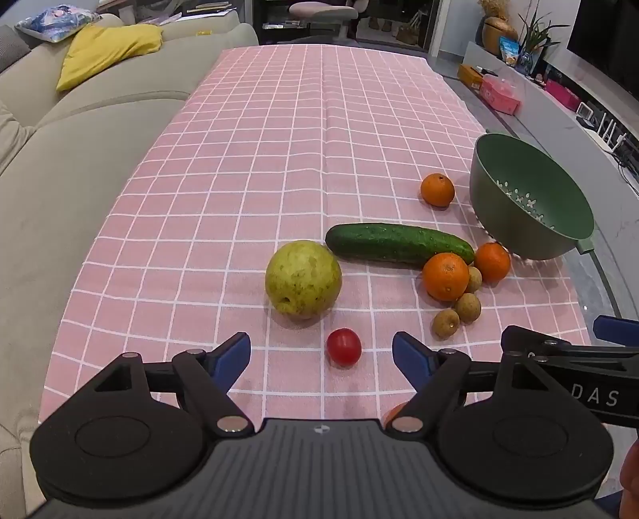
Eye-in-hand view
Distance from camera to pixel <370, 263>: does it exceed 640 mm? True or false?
False.
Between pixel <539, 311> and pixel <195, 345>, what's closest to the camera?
pixel <195, 345>
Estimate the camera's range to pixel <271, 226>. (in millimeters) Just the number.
326
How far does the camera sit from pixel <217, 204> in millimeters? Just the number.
342
